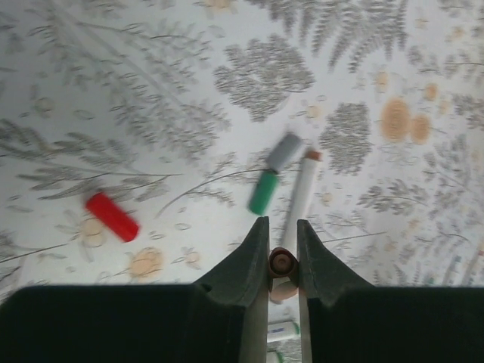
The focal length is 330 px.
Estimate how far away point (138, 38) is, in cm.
17.4
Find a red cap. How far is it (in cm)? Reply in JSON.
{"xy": [101, 206], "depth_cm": 17.7}
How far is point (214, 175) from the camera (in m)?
0.215
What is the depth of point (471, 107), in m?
0.370
